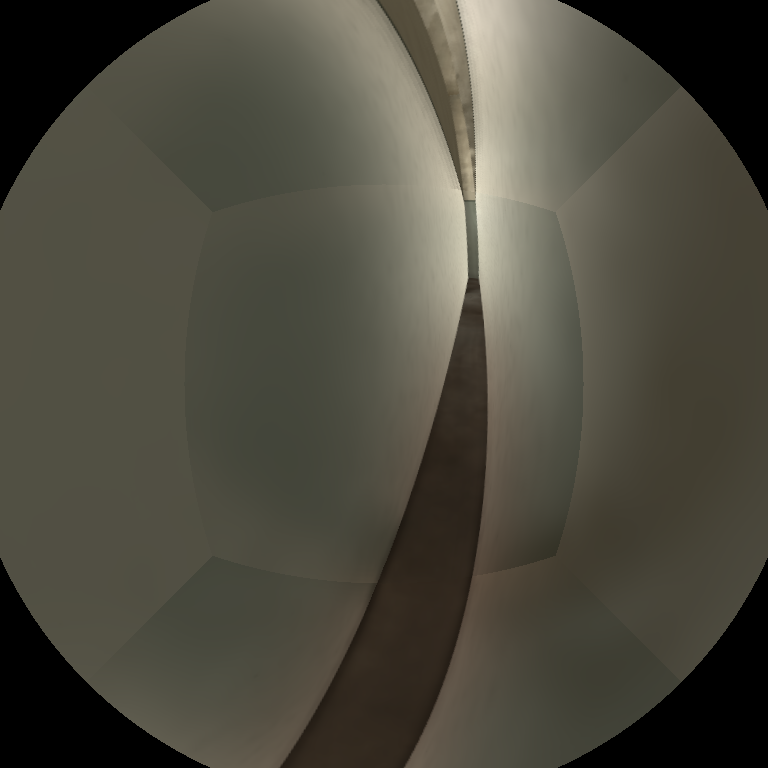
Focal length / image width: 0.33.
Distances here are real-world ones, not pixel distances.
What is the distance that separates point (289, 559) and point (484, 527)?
0.35m

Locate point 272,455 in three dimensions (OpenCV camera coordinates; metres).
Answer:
(-0.062, 0.040, 0.128)

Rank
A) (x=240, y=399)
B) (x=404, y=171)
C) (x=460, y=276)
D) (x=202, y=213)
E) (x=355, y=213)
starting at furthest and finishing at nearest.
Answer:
1. (x=460, y=276)
2. (x=404, y=171)
3. (x=355, y=213)
4. (x=240, y=399)
5. (x=202, y=213)

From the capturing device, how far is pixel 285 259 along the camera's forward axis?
12.1 cm

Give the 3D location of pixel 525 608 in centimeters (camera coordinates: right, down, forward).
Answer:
(8.7, 13.9, 9.5)

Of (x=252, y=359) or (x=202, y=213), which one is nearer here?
(x=202, y=213)

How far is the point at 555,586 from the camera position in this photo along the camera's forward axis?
0.248 feet

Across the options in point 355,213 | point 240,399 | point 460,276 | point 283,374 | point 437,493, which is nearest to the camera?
point 240,399

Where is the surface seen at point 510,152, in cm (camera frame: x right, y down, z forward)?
(16.8, -30.8, 20.7)

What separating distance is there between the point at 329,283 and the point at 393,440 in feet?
0.80

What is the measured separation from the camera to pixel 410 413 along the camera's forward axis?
43.4cm

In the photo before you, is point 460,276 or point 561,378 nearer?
point 561,378

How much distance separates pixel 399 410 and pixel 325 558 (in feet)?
0.74

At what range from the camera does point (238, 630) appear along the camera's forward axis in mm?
82

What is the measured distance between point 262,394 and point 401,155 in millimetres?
397

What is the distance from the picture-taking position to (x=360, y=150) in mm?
170

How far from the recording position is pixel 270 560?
121 mm

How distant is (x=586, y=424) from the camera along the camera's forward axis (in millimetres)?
95

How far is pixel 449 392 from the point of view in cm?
84.6

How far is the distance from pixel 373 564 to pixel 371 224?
1.454 ft

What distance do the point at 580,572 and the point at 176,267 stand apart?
19.8cm

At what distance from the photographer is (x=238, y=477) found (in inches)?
4.09

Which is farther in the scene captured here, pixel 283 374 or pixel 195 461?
pixel 283 374
